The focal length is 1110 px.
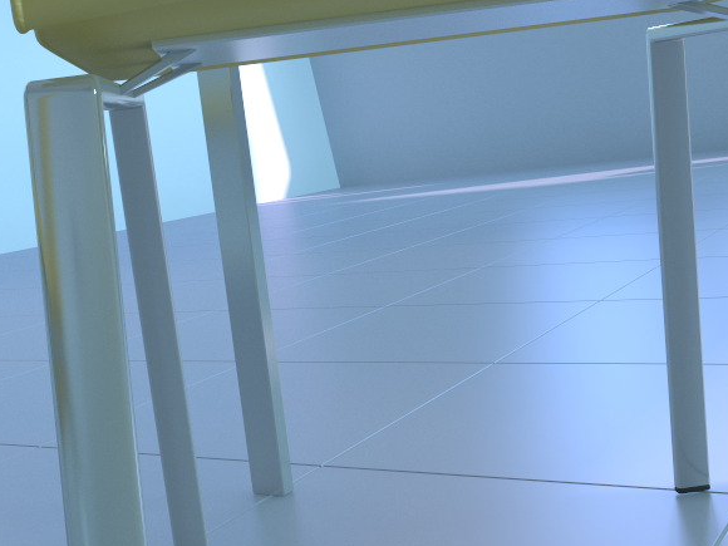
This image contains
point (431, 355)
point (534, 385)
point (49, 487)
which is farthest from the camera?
point (431, 355)

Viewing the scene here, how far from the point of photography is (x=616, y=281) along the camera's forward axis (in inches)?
70.8

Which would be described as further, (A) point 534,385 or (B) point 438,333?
(B) point 438,333

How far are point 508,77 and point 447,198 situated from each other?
5.19 ft

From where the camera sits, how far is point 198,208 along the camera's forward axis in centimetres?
513

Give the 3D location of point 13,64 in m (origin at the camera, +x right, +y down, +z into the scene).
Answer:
(-1.36, -0.81, 4.24)

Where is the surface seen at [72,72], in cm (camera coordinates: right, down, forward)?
(-120, -83, 450)

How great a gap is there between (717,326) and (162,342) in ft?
2.76

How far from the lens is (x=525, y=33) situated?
546 centimetres

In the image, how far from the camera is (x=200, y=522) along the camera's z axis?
30.4 inches

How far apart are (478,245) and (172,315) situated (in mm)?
1835

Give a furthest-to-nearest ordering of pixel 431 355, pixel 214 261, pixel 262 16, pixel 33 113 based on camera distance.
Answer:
pixel 214 261 → pixel 431 355 → pixel 262 16 → pixel 33 113

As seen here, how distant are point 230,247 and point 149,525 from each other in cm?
23

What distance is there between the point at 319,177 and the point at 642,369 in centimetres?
482

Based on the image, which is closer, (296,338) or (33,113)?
(33,113)

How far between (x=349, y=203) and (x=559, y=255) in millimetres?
2444

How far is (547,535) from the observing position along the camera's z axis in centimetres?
77

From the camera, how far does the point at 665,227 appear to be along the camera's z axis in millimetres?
775

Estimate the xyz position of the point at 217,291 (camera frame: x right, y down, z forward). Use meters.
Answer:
(-0.30, 0.04, 2.26)

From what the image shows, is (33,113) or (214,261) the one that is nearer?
(33,113)

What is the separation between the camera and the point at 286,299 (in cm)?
204

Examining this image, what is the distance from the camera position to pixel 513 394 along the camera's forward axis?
1.16m

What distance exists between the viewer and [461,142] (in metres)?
5.72
